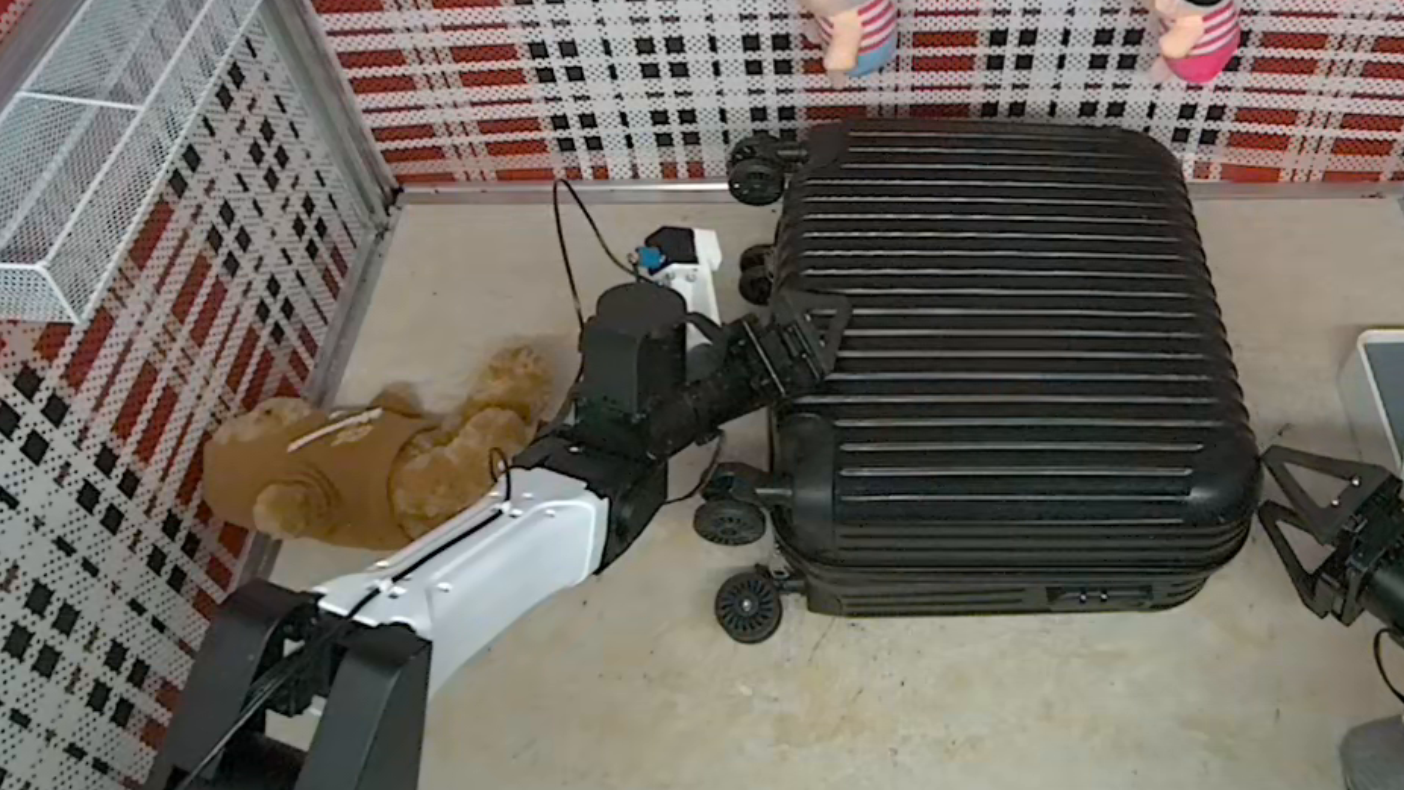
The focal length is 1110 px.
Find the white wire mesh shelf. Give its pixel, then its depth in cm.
(44, 213), 70.4 cm
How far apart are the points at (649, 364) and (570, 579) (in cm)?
13.7
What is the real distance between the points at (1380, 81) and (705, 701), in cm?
92.1
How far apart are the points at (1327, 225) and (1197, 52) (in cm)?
33.2
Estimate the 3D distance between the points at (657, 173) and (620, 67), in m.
0.15
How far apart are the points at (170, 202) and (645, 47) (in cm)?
45.8
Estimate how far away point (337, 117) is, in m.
1.16
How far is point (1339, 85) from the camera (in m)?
1.19
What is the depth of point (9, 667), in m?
0.74
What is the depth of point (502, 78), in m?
1.18
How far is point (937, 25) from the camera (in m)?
1.14
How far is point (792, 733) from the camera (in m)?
0.86
